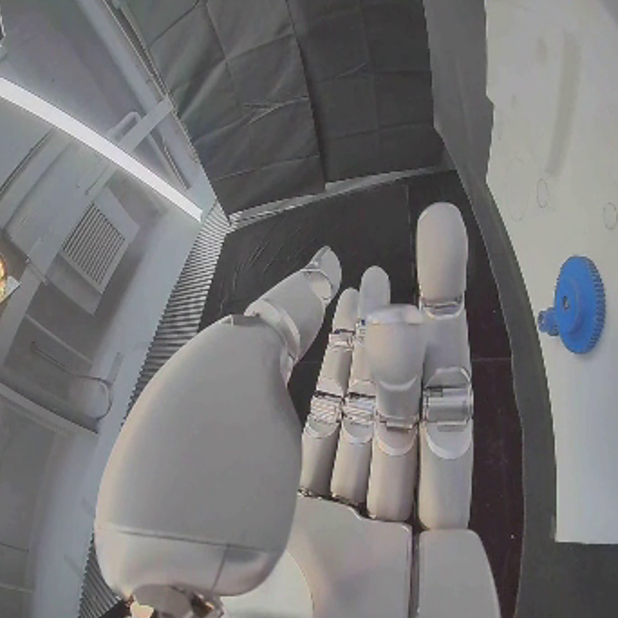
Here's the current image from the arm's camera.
### How far from the camera would you say the point at (114, 326) is? Tell me briefly.
Its depth is about 148 cm.

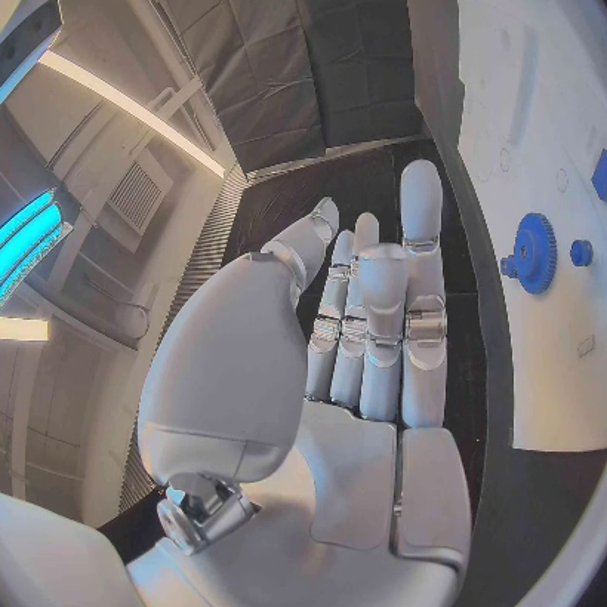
### How far from the camera would you say the point at (440, 111) is? Tell me briefly.
Its depth is about 33 cm.

